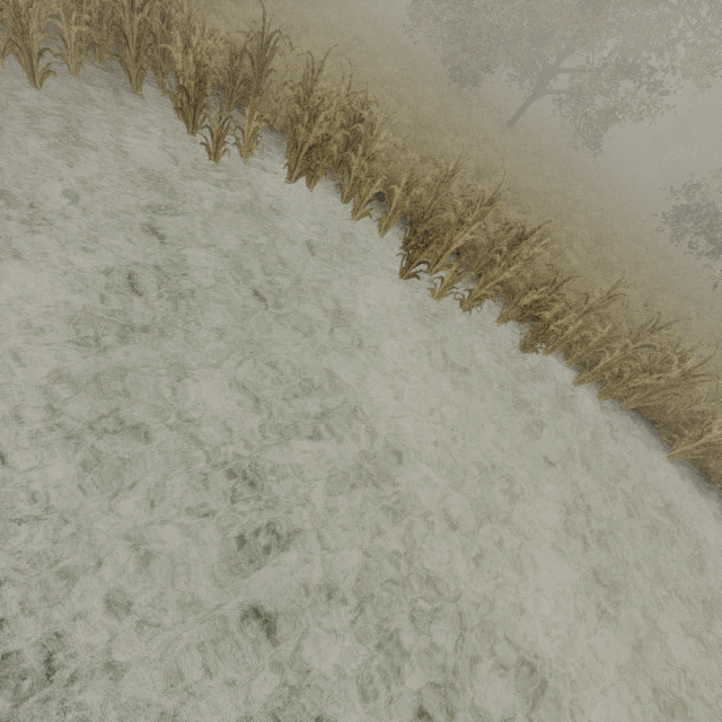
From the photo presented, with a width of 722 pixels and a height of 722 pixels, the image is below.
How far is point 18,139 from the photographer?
521 cm

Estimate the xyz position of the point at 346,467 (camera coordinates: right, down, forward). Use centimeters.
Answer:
(-18, 139, 471)

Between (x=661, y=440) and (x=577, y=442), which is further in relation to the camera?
(x=661, y=440)

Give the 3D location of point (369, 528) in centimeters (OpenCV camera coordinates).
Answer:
(10, 204, 439)

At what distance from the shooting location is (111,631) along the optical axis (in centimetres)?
290

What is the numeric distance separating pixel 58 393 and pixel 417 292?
611cm

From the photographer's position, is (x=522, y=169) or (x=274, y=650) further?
(x=522, y=169)

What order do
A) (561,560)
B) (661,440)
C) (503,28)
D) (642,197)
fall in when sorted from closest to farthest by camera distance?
(561,560), (661,440), (503,28), (642,197)

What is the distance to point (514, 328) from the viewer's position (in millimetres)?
8406

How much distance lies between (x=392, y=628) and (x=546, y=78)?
2629 cm

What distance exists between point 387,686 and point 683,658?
4963mm

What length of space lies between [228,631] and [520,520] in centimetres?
425

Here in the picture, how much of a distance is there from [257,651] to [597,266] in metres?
14.9

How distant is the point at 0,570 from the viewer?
9.20 feet

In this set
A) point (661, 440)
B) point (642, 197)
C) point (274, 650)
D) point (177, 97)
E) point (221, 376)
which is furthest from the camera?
point (642, 197)

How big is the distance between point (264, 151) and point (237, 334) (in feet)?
17.2

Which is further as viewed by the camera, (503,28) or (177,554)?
(503,28)

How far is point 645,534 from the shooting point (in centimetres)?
644

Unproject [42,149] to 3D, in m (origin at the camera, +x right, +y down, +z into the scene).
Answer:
(-4.69, -3.12, 5.32)

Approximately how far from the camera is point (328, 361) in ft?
18.4

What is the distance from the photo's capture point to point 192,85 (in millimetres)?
6047

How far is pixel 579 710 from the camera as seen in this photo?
429 cm
